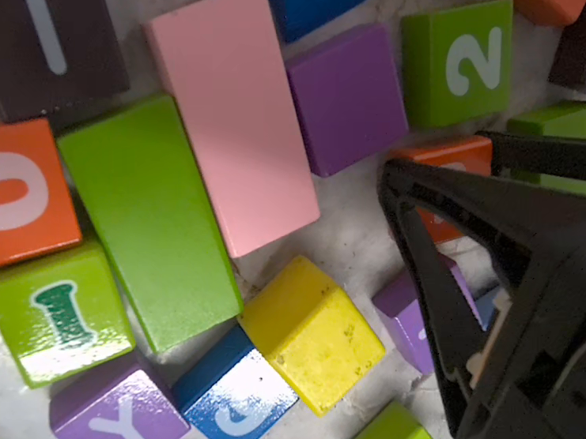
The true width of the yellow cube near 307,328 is 3.8 cm.
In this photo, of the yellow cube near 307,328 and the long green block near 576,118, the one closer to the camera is the yellow cube.
